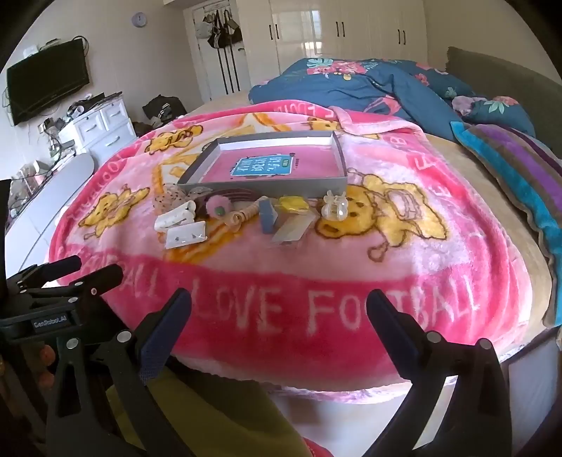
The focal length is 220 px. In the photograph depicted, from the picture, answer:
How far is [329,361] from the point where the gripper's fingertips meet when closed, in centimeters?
12.3

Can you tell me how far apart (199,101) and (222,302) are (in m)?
3.69

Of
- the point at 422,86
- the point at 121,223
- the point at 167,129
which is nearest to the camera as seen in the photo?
the point at 121,223

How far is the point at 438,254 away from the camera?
9.04 inches

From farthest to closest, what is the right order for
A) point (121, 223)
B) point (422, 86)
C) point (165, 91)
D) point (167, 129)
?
1. point (165, 91)
2. point (167, 129)
3. point (422, 86)
4. point (121, 223)

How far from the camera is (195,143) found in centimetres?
61.3

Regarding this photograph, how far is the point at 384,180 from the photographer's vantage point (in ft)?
1.19

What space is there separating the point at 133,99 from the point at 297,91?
2041 millimetres

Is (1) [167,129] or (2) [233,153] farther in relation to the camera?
(1) [167,129]

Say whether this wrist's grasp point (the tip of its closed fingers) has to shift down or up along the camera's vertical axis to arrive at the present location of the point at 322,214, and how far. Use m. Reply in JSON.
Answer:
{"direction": "up", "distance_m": 0.060}

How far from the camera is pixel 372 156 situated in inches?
16.56

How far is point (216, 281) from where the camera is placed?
25.0 cm

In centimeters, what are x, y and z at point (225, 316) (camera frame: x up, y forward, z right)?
(-9.6, 22.3, -6.0)

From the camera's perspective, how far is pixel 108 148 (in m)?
1.11

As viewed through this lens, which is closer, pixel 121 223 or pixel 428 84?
pixel 121 223

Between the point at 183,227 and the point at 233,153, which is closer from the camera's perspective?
the point at 183,227

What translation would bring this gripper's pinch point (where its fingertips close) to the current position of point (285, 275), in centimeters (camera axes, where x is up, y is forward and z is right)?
(-1.4, 11.3, 0.5)

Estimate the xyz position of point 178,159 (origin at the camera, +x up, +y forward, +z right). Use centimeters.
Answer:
(20.4, 54.2, -28.7)

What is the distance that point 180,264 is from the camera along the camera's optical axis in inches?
10.68

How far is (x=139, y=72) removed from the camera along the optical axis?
149.2 centimetres

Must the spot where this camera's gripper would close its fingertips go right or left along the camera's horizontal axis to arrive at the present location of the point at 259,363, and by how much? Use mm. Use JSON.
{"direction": "left", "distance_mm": 23}

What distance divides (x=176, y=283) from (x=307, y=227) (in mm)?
193

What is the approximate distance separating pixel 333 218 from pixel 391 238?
8.6cm

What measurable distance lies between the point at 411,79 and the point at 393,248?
65.1 cm

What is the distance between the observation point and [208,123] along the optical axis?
0.71 m

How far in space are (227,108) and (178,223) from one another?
1025mm

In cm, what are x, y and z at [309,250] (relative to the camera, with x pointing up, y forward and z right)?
(-2.4, 26.6, 3.8)
